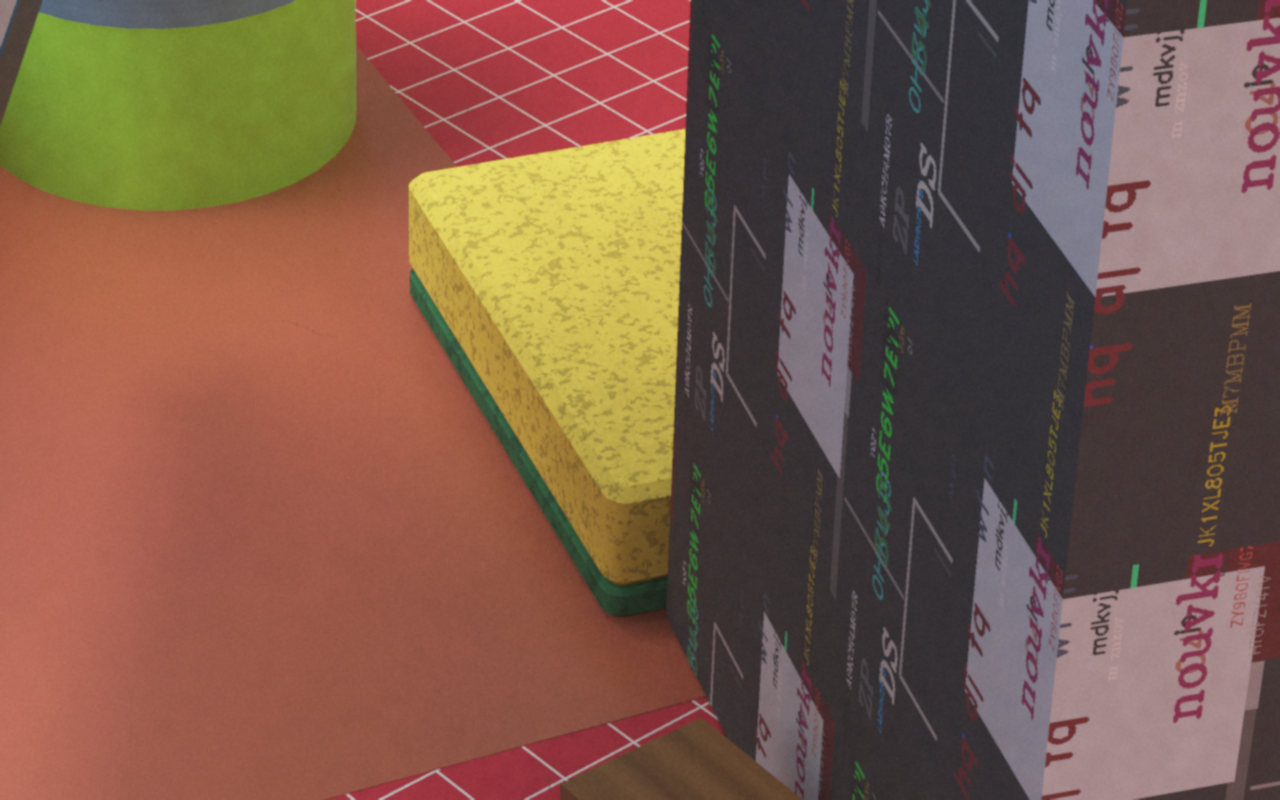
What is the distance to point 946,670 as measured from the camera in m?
0.540

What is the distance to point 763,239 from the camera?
0.592 m

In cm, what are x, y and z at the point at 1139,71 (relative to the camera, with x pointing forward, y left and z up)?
(45.3, -5.6, 3.7)

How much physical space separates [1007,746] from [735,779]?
0.088 meters

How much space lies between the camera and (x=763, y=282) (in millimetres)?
595

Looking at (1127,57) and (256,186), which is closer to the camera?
(1127,57)

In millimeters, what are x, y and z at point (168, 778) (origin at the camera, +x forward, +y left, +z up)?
(639, 75, -60)

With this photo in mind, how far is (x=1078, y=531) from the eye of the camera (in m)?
0.488

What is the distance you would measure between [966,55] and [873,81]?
3.7 centimetres

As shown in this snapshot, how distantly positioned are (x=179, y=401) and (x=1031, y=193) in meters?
0.277

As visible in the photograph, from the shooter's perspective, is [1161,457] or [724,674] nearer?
[1161,457]

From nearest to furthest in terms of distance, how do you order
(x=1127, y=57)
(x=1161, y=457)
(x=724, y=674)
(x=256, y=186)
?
(x=1127, y=57) → (x=1161, y=457) → (x=724, y=674) → (x=256, y=186)

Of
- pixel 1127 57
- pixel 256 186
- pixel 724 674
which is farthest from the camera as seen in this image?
pixel 256 186

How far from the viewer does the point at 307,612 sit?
676 mm

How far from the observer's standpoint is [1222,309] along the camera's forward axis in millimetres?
475

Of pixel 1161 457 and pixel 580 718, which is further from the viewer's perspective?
pixel 580 718

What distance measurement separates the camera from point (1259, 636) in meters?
0.506

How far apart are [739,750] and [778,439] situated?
0.048m

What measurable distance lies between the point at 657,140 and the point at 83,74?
11.0cm

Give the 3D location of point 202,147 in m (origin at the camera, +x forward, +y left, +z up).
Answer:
(0.775, 0.084, 0.048)

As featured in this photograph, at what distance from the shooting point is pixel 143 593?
67.9 cm

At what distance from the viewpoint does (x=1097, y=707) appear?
505 mm

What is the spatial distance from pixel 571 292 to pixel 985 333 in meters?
0.214
